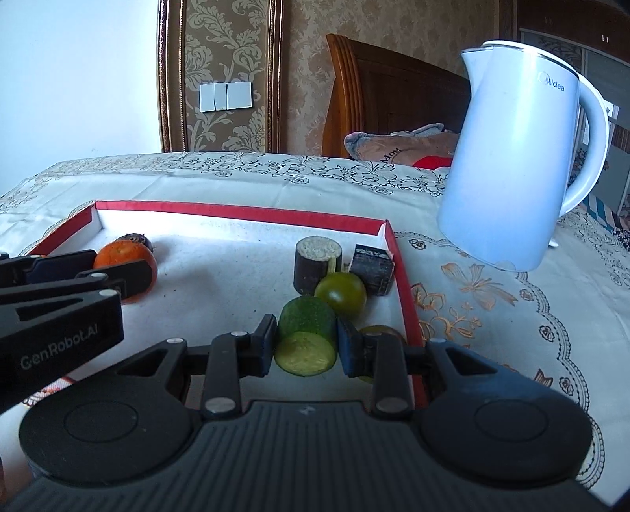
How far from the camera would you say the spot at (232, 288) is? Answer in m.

0.214 metres

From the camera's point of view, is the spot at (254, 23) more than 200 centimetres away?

no

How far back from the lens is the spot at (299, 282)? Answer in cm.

20.5 centimetres

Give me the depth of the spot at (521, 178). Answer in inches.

8.6 inches

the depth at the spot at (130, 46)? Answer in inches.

23.0 inches

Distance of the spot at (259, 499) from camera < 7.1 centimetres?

yes

